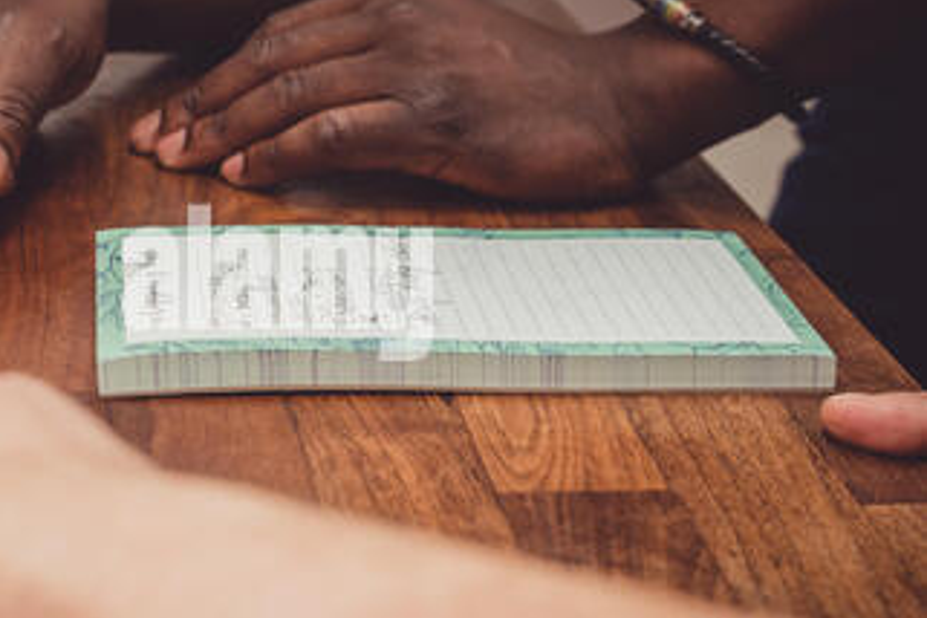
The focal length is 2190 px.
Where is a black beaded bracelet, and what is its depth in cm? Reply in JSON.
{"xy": [714, 41], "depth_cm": 69.5}
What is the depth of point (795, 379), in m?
0.577
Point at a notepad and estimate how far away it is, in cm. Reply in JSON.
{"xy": [443, 313], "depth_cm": 58.9}
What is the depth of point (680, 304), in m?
0.599
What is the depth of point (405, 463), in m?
0.543
